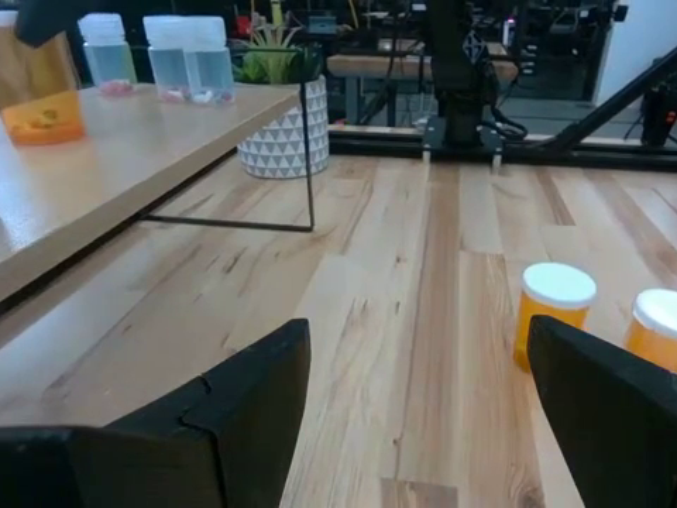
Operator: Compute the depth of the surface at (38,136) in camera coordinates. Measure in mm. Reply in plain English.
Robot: In this image, the depth of the surface at (38,136) is roughly 274 millimetres.
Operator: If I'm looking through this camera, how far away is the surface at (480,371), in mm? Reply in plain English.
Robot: The distance from the camera to the surface at (480,371) is 304 millimetres.
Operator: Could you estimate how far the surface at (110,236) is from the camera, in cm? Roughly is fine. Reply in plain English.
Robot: The camera is separated from the surface at (110,236) by 50 centimetres.
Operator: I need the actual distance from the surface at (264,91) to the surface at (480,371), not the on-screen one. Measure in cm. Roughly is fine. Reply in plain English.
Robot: The surface at (264,91) and the surface at (480,371) sit about 30 centimetres from each other.
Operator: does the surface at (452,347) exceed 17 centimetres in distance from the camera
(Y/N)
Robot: Y
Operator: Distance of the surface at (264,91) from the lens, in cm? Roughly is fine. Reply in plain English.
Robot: The estimated depth of the surface at (264,91) from the camera is 42 centimetres.
